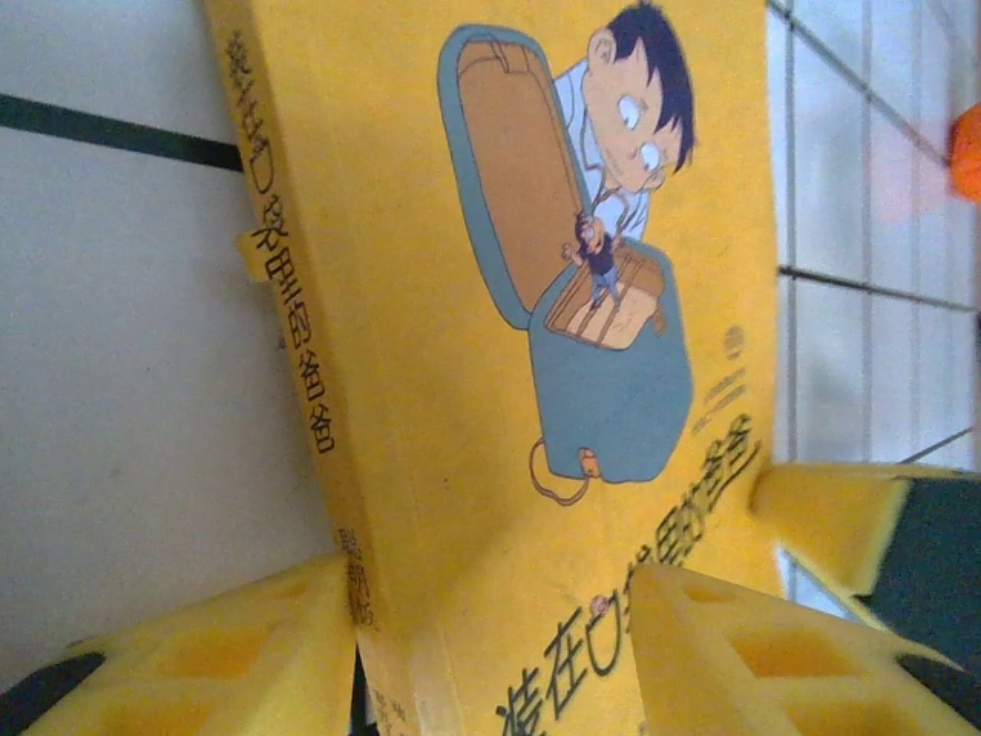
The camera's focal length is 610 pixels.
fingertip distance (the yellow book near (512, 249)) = 2 inches
